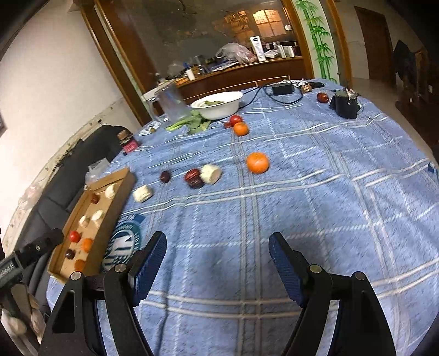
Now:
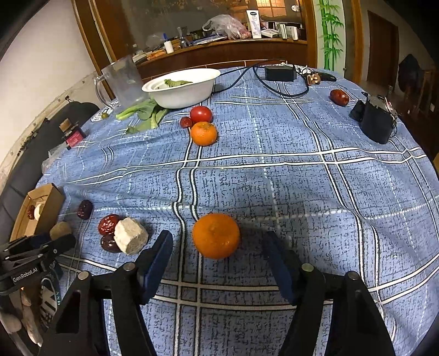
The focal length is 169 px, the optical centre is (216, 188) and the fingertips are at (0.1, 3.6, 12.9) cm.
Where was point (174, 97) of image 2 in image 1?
[216, 111]
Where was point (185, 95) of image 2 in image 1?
[223, 110]
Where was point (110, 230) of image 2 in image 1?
[194, 176]
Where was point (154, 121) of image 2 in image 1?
[204, 127]
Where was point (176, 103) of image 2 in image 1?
[216, 115]
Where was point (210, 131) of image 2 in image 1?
[244, 126]
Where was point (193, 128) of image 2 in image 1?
[234, 126]
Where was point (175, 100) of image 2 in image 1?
[215, 113]
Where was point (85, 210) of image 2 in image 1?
[167, 176]
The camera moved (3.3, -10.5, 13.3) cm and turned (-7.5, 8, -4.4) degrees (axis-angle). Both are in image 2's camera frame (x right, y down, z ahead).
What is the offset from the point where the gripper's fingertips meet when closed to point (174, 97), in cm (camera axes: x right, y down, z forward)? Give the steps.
Same point in image 1: (216, 111)
Lens distortion: too large to triangulate
Depth by eye ≈ 25.2 cm
Right of the camera ≈ -7.2 cm
Down from the camera ≈ -15.7 cm
Offset = (right, down, depth) - fingertips = (-7.2, -15.7, 25.2) - (0.1, 3.6, 12.9) = (-7.3, -19.3, 12.3) cm
Between the fingers? no
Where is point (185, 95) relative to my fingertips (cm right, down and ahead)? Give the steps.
Same point in image 1: (223, 110)
Lens distortion: too large to triangulate
Depth by eye ≈ 25.2 cm
Right of the camera ≈ -5.3 cm
Down from the camera ≈ -15.8 cm
Offset = (right, down, depth) - fingertips = (-5.3, -15.8, 25.2) - (0.1, 3.6, 12.9) = (-5.4, -19.4, 12.3) cm
Between the fingers? no
